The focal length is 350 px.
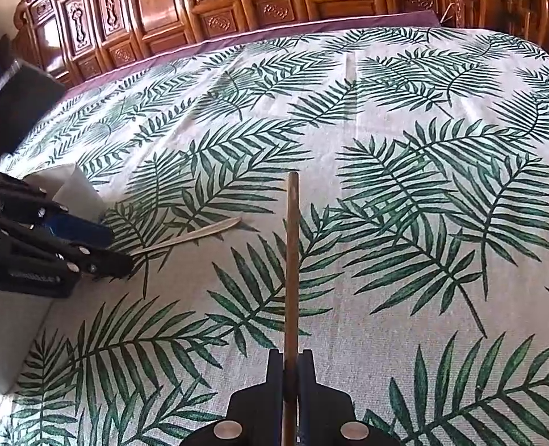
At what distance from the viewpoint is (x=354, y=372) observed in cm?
15.2

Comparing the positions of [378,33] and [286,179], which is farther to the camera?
[378,33]

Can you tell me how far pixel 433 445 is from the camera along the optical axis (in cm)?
11.7

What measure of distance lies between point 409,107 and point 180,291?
0.258 meters

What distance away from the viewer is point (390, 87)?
343mm

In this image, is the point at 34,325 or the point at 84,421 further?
the point at 34,325

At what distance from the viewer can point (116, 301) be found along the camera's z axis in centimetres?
22.2

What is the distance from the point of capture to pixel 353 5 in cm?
98.7

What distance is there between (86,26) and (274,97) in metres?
1.483

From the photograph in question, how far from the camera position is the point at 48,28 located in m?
1.311

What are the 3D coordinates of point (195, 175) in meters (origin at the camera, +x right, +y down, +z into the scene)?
(-0.070, -0.043, 0.302)

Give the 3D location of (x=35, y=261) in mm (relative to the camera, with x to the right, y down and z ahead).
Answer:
(-118, 14, 143)

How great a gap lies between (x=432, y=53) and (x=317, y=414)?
47.5cm

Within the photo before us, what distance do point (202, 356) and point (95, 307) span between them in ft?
0.337

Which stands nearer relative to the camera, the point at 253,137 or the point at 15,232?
the point at 15,232

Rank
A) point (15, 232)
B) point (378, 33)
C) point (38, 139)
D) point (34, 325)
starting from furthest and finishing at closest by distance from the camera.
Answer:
point (38, 139), point (378, 33), point (34, 325), point (15, 232)

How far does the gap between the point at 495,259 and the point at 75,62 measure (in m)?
1.838

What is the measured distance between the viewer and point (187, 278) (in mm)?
220

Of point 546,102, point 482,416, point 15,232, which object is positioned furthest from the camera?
point 546,102

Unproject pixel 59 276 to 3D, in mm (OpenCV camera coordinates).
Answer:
(-110, 24, 154)

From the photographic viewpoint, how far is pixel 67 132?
538mm

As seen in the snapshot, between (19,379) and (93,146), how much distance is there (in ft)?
1.077

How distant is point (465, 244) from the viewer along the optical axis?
186 millimetres
